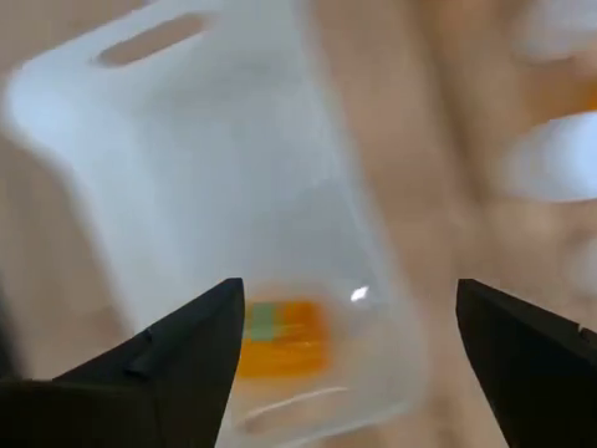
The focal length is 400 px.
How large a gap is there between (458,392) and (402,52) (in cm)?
21.3

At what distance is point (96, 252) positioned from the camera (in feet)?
0.882

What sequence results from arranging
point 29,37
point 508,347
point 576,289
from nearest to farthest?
point 508,347 → point 576,289 → point 29,37

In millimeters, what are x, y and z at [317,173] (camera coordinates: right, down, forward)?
(12, -31, 247)

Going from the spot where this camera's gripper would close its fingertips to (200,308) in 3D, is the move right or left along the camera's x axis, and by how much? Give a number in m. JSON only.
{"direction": "left", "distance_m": 0.036}

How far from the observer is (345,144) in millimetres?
245

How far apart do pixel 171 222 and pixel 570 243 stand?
0.812 ft

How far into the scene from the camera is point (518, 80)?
9.06 inches

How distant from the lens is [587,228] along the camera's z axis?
9.14 inches

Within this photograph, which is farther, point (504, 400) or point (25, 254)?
point (25, 254)

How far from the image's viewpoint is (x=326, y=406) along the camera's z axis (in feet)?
0.854

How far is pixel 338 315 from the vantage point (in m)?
0.253

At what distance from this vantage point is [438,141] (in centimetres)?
23.9

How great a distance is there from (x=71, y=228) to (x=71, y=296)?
46 mm

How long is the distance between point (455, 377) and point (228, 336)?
0.683 feet

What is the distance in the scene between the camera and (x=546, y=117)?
0.754 ft

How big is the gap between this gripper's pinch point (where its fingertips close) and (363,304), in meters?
0.149

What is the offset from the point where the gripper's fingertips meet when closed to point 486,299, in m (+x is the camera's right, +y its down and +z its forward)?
(0.027, -0.002, -0.020)

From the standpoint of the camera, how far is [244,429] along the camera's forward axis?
0.269m

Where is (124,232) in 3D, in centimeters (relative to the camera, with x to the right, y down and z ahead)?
(-11.0, 0.5, 26.1)

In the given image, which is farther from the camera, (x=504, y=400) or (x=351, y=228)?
(x=351, y=228)

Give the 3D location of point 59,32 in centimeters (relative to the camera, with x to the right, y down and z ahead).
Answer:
(-15.2, -12.1, 26.1)

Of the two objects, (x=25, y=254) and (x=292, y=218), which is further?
(x=25, y=254)

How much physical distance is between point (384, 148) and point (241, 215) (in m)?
0.098

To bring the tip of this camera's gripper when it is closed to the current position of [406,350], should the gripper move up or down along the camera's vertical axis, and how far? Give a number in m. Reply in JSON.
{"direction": "down", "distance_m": 0.061}

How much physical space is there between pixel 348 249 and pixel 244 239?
66 mm

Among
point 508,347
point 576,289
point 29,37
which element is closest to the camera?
point 508,347
